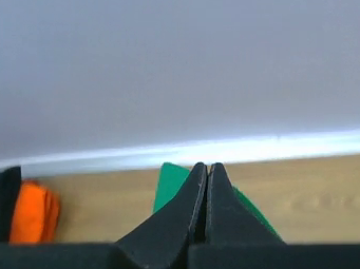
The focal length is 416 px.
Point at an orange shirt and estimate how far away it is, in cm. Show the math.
Pixel: (36, 213)
Edge pixels: (14, 210), (58, 218)
Span in the image = √((58 − 14)² + (218 − 210)²) = 45 px
Physical span ≈ 6.3 cm
Distance from the camera = focal length × physical span / span in the image = 416 × 6.3 / 45 = 58.2 cm
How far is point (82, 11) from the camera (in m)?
0.378
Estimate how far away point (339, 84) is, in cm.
45.1
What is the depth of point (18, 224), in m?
0.588
